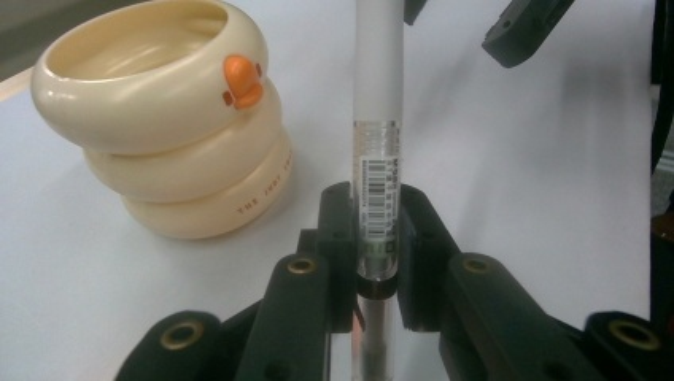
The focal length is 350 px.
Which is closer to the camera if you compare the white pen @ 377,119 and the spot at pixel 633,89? white pen @ 377,119
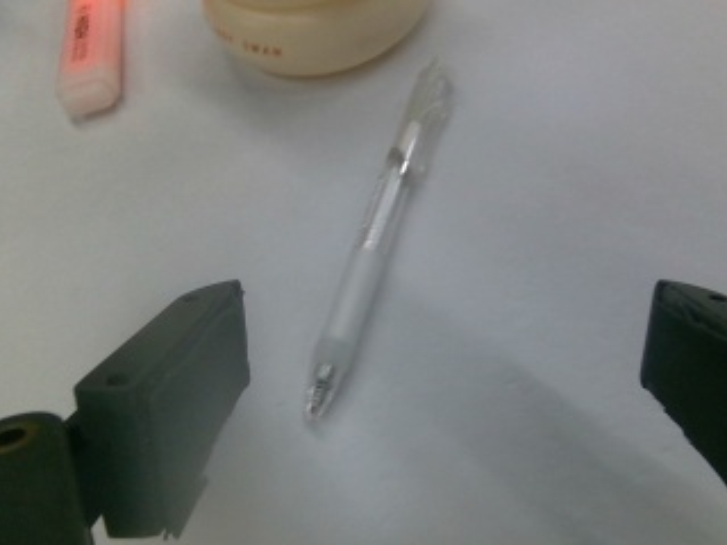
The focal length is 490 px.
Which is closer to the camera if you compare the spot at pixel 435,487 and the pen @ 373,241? spot at pixel 435,487
